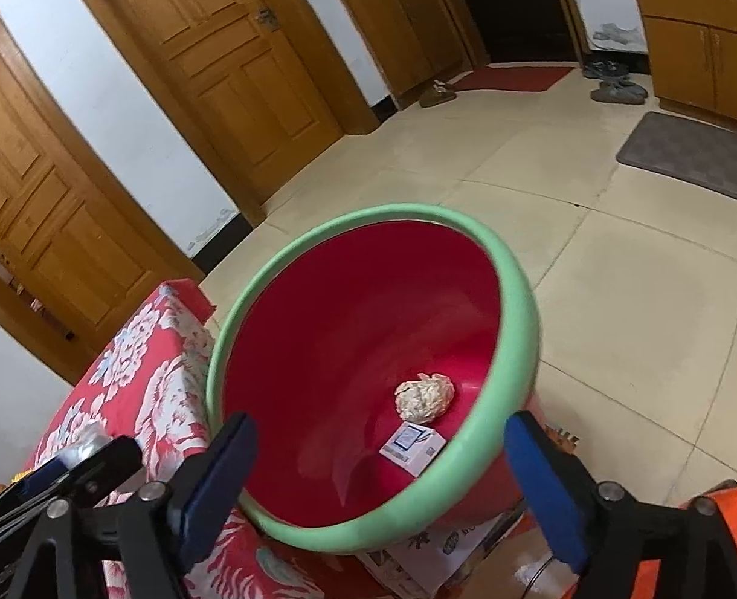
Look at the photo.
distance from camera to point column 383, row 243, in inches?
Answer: About 11.9 in from the camera.
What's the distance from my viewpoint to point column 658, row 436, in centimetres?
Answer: 47.5 cm or so.
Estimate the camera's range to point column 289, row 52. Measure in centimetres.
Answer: 183.9 cm, roughly.
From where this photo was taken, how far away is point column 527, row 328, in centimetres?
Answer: 15.6 cm or so.
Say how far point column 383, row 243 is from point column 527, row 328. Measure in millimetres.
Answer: I get 167 mm.
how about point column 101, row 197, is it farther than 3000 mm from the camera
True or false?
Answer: False.
